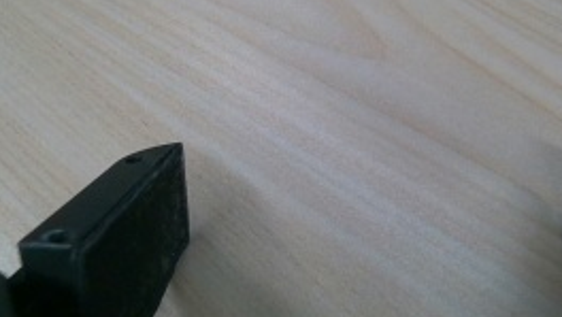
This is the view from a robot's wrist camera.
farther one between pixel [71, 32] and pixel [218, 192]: Pixel [71, 32].
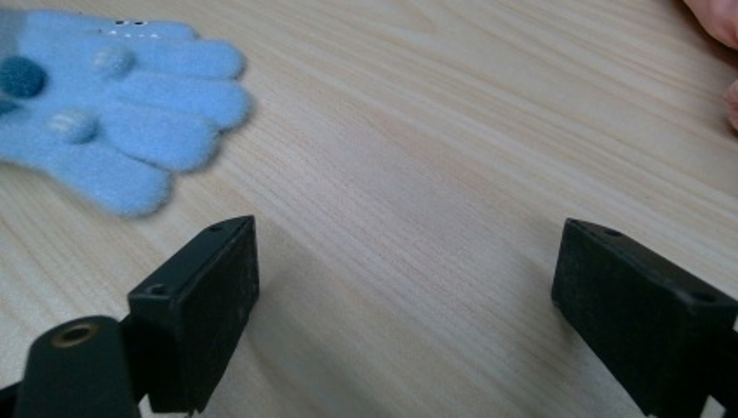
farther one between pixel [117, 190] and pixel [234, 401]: Pixel [117, 190].
